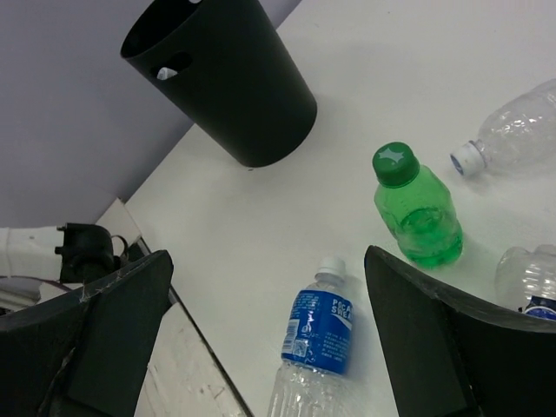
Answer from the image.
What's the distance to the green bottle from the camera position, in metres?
About 0.257m from the camera.

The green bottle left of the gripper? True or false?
false

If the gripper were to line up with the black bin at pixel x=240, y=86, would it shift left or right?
That's left.

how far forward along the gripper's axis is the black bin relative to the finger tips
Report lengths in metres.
0.332m more.

